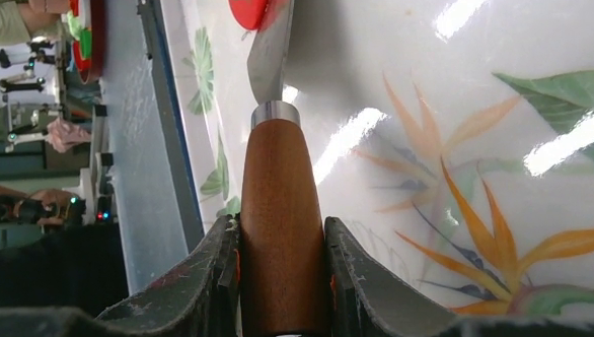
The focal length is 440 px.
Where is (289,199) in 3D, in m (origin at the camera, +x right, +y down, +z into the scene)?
(-0.002, 0.009, 0.133)

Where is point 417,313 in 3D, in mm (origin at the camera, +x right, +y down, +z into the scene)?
(20, 24, 74)

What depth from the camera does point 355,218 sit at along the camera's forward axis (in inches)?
7.41

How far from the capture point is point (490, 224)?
0.131m

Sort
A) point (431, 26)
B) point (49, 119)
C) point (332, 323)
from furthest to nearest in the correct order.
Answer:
point (49, 119) > point (431, 26) > point (332, 323)

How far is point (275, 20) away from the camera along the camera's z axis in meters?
0.218

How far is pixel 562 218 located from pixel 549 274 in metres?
0.016

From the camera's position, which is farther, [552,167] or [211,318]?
[552,167]

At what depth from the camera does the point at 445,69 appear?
0.462 ft

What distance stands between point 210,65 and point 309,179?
220 millimetres

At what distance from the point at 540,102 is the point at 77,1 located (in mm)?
1002

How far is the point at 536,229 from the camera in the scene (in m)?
0.118

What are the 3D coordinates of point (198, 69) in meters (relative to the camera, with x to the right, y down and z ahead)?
(-0.082, -0.082, 0.363)

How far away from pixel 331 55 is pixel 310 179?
72 mm

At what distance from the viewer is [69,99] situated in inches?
123.24

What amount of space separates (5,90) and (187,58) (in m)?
2.975

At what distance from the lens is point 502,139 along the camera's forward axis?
4.94 inches

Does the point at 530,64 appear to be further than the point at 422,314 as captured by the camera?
Yes

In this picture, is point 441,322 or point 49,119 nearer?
point 441,322

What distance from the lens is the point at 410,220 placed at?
0.525 ft

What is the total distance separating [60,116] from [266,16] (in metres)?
3.320

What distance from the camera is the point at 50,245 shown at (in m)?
0.888

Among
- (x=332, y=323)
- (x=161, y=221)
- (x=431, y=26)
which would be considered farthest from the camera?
(x=161, y=221)
